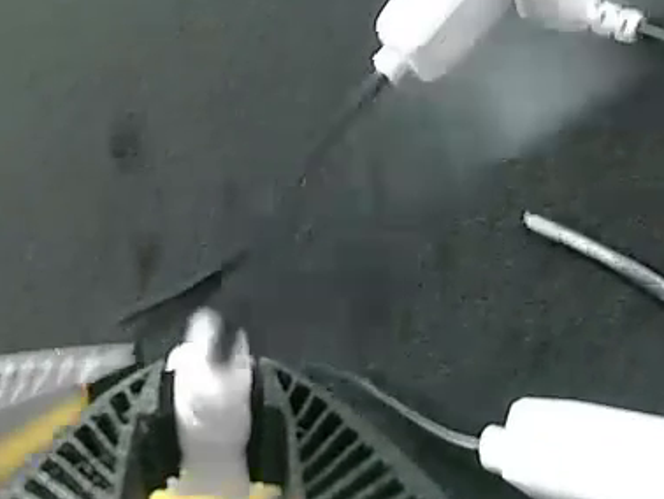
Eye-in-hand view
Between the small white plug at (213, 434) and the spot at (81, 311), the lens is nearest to the small white plug at (213, 434).
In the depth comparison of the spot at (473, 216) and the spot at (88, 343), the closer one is the spot at (473, 216).
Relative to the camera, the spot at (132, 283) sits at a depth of 0.310m.
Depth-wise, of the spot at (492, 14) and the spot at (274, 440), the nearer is the spot at (274, 440).
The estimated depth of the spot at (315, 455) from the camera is 0.109m.
